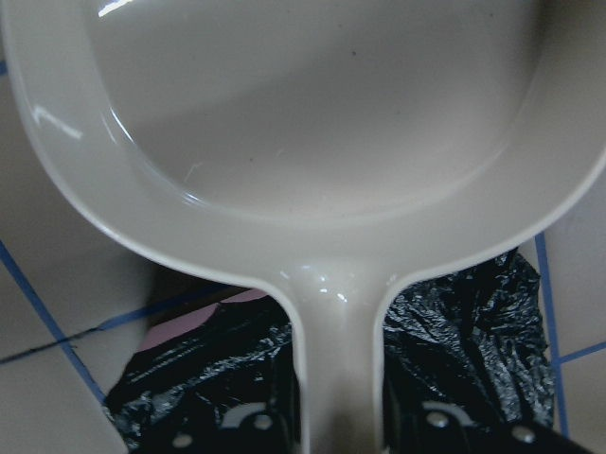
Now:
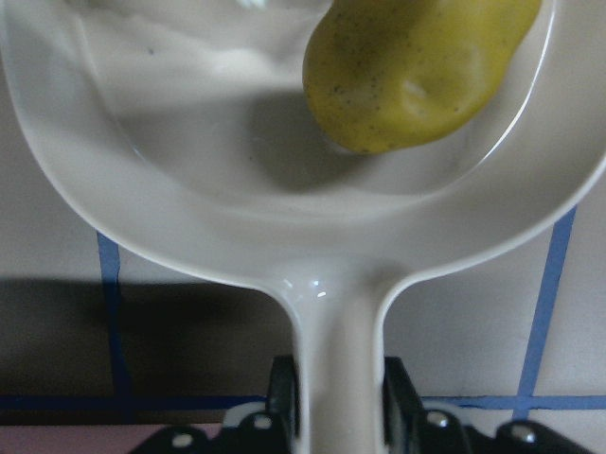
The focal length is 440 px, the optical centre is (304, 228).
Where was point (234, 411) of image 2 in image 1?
on the gripper
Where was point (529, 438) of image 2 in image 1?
on the gripper
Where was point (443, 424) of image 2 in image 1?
on the gripper
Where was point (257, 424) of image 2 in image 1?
on the gripper
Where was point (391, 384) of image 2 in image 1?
on the gripper
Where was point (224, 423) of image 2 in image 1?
on the gripper
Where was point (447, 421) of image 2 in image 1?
on the gripper
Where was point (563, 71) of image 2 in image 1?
out of view
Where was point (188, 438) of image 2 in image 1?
on the gripper
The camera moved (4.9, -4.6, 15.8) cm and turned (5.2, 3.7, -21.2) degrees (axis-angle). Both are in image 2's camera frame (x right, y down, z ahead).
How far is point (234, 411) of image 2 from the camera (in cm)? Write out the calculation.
Same point in image 1: it moves with the camera, so can't triangulate
Estimated depth ≈ 12.0 cm
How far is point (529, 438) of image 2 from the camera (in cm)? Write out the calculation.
Same point in image 1: it moves with the camera, so can't triangulate
Estimated depth ≈ 10.2 cm
